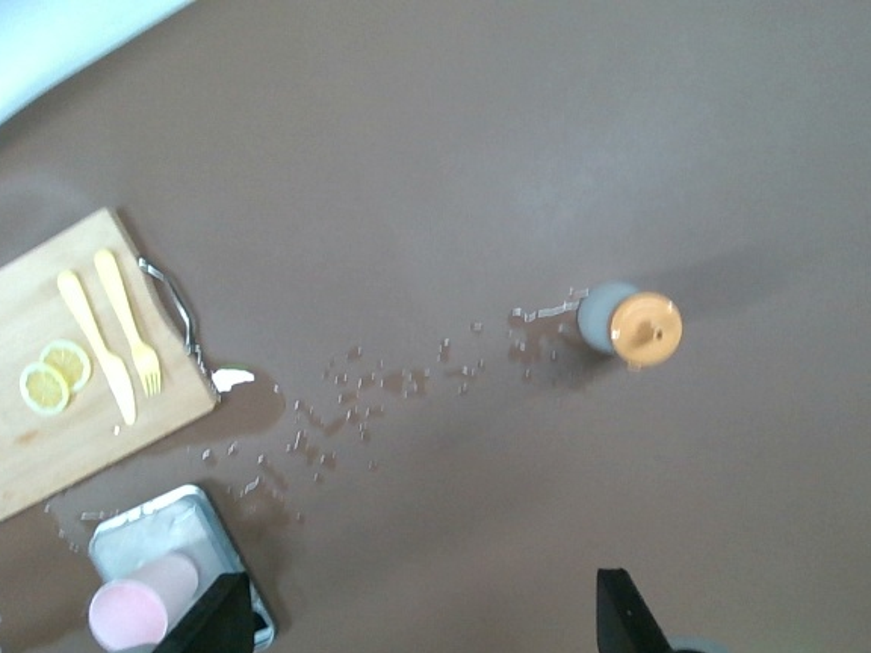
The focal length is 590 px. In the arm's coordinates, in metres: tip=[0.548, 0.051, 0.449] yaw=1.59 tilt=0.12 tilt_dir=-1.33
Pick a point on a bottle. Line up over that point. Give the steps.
Bottle: pixel (628, 324)
Going straight down, the gripper lands at: (501, 360)
Error right in the image: about 0.102 m
Error up in the image: about 0.049 m
Image right, in the arm's axes = (cos(yaw), sin(yaw)) = (cos(1.59), sin(1.59)) = (-0.019, 1.000)
Image up, in the arm's axes = (-sin(yaw), cos(yaw)) = (-1.000, -0.019)
Move = error right * image right + error up * image up = 0.102 * (-0.019, 1.000) + 0.049 * (-1.000, -0.019) = (-0.051, 0.101) m
Target = tip + move = (0.548, 0.051) + (-0.051, 0.101) = (0.497, 0.152) m
Length of the move = sqrt((-0.051)^2 + 0.101^2) = 0.113 m
Lined up already (within 0.02 m)? 0.113 >= 0.02, so no
